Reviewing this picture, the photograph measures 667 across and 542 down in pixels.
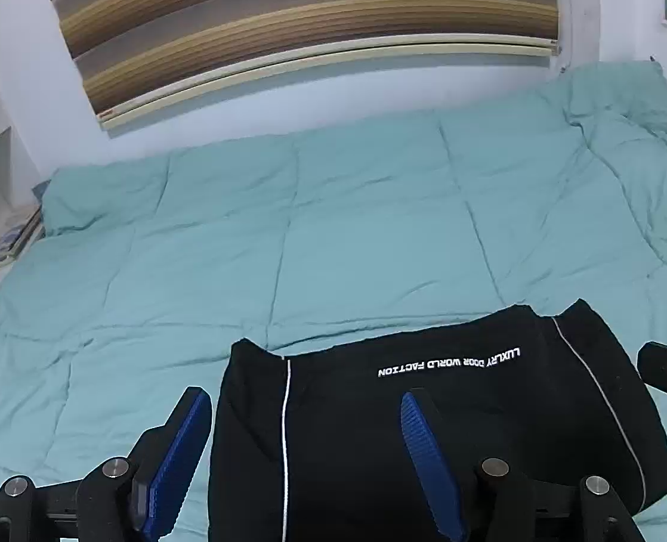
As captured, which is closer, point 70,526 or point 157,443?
point 70,526

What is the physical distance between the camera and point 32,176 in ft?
3.00

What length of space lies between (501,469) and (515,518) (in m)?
0.02

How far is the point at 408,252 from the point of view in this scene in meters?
0.66

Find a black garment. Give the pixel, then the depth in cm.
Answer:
(377, 455), 37.5 cm

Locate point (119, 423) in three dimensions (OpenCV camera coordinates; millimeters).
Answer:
(-324, 228, 457)

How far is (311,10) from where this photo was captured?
2.490 ft

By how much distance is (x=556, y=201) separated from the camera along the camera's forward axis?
2.204 ft

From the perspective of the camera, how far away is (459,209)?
725mm

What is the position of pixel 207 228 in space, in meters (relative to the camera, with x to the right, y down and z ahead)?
(-0.271, -0.096, 0.761)

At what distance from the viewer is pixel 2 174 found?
0.87 m

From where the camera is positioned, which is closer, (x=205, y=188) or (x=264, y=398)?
(x=264, y=398)

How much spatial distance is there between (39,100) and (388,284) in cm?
113.3

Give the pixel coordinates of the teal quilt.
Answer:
(317, 223)

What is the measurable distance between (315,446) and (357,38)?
3.049ft

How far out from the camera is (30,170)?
2.949 ft

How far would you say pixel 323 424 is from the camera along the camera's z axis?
411 millimetres

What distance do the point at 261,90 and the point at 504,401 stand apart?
3.061 feet
